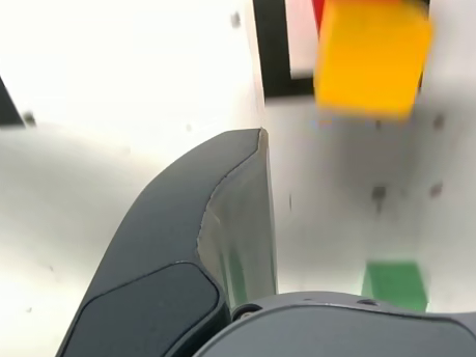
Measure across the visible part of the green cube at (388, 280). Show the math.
Physical size ~ 4.7 cm
Edge pixels: (364, 276), (424, 288)
Apparent size = sqrt((424 - 364)**2 + (288 - 276)**2) = 61 px
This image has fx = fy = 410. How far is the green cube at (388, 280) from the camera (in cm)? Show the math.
Depth = focal length * physical size / apparent size = 410 * 4.7 / 61 = 31.6 cm
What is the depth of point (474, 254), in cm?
32.1
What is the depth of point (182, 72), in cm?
25.2
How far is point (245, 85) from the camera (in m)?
0.255
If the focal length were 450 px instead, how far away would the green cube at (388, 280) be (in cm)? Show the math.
Depth = focal length * physical size / apparent size = 450 * 4.7 / 61 = 34.7 cm
